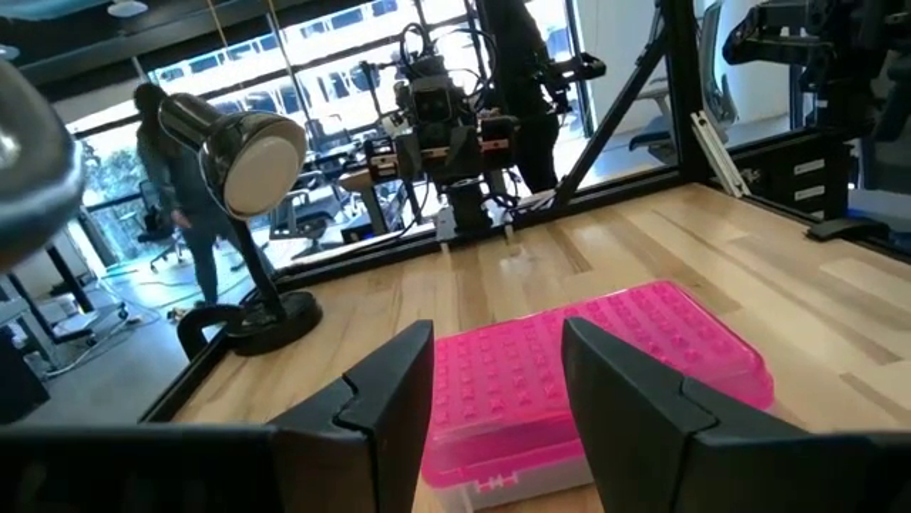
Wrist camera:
Question: What left/right and up/down correction puts the pink lid @ (501,432) dead ahead of the jaws?
Answer: 13 mm to the right, then 123 mm down

Question: How far must the jaws travel forward to reach the level of the pink lid @ (501,432)?
Answer: 113 mm

